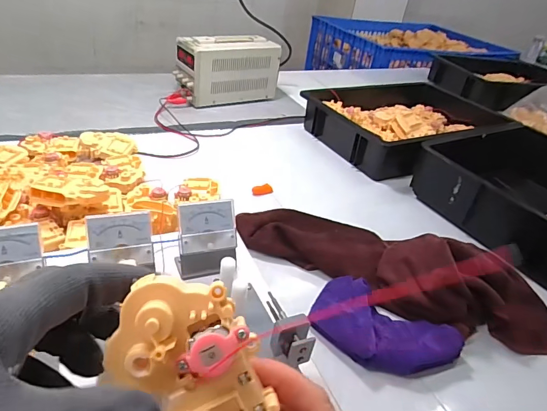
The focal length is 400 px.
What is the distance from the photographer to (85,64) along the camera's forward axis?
2153 millimetres

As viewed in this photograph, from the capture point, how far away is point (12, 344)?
0.484ft

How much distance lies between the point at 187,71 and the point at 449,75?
958mm

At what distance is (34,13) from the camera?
1.977 metres

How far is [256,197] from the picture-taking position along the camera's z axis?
0.719 meters

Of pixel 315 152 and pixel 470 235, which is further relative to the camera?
pixel 315 152

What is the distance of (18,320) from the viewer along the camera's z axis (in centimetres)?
15.0

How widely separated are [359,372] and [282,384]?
0.293m

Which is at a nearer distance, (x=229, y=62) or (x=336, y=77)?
(x=229, y=62)

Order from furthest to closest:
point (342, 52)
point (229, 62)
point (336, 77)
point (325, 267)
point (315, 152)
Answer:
point (342, 52)
point (336, 77)
point (229, 62)
point (315, 152)
point (325, 267)

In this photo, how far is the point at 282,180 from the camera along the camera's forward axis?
2.630 feet

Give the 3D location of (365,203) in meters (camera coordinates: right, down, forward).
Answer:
(0.181, -0.004, 0.792)

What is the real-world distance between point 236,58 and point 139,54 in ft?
4.862

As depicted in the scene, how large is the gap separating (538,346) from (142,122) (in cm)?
84.3

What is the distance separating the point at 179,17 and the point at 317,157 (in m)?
1.755

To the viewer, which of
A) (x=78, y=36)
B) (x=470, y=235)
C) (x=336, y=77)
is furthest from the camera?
(x=78, y=36)

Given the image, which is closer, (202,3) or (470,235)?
(470,235)

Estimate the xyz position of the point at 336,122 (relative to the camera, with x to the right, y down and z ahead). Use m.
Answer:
(0.144, -0.188, 0.915)

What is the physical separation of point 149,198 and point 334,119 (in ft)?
1.602

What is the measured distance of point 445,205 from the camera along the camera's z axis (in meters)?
0.745

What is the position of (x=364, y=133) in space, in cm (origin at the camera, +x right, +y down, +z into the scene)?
(19.0, -15.2, 84.6)

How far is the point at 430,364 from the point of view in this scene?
0.471 m

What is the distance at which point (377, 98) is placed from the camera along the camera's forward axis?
47.99 inches
